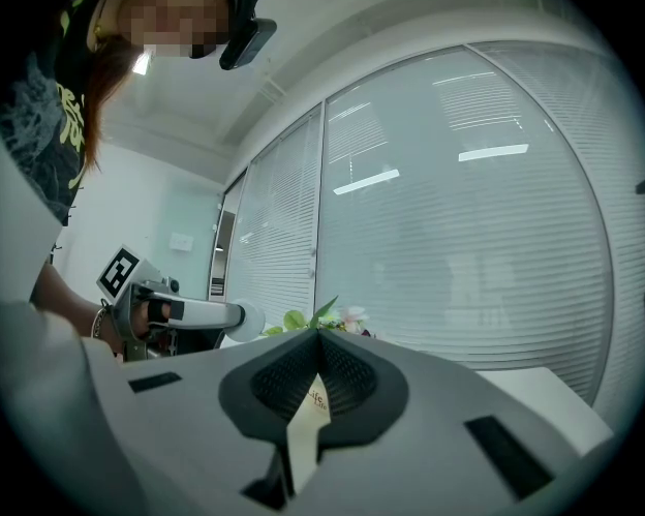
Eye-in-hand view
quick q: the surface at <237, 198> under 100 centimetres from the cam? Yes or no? No
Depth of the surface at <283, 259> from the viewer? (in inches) 32.3 inches
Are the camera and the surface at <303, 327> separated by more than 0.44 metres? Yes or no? No
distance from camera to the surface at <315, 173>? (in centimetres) 78.7 centimetres
